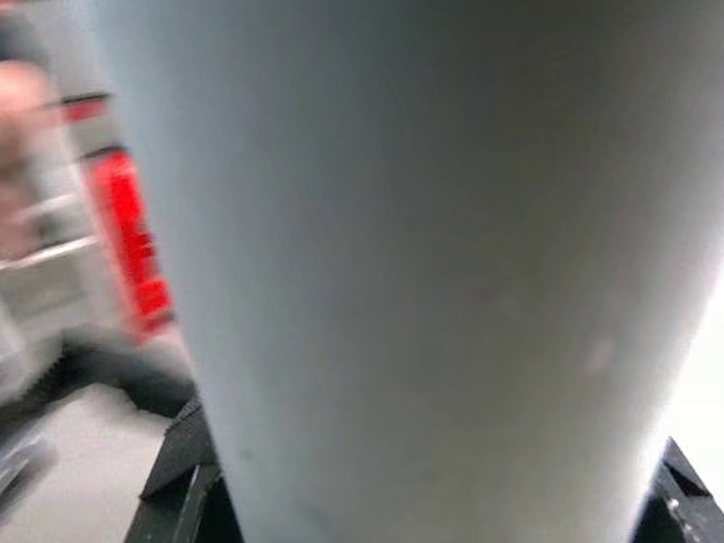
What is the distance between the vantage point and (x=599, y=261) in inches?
1.67

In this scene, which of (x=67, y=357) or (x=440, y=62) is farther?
(x=67, y=357)

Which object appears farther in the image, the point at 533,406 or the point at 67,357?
the point at 67,357

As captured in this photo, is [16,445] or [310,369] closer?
[310,369]

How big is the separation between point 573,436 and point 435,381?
0.64 inches

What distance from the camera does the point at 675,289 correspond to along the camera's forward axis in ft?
0.153

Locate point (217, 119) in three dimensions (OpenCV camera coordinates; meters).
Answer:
(-0.011, -0.012, 0.041)

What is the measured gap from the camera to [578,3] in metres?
0.034

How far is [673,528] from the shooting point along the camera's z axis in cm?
6.2

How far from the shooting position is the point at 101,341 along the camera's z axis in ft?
0.530

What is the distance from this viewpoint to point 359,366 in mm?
48

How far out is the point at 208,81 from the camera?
0.039m

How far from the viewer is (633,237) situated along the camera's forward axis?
1.66 inches

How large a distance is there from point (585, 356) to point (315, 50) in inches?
1.36

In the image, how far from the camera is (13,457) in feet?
0.523

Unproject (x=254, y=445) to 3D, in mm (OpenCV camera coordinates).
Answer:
(-12, 20, 58)

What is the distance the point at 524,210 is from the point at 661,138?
1.1cm

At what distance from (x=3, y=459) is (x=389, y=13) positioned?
0.181 metres

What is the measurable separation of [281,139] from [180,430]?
4.8 cm

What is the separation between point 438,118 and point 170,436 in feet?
0.186

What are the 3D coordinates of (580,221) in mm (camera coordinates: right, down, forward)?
(17, -4, 41)
